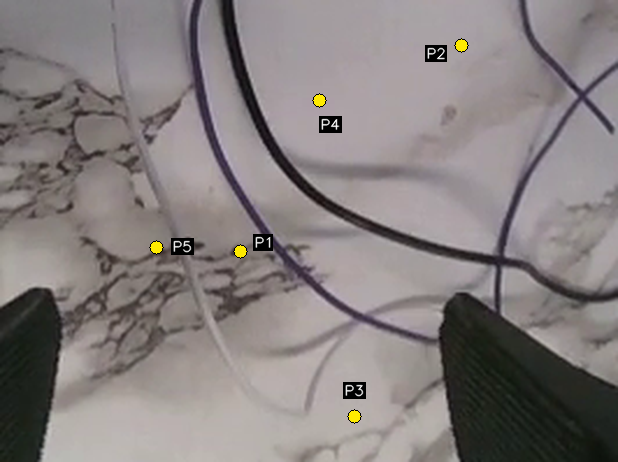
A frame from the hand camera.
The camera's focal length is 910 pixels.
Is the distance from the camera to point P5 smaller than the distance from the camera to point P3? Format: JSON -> {"estimate": true}
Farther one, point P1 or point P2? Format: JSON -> {"estimate": "point P2"}
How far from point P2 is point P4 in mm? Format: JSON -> {"estimate_mm": 48}
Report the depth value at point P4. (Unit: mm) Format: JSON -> {"estimate_mm": 215}
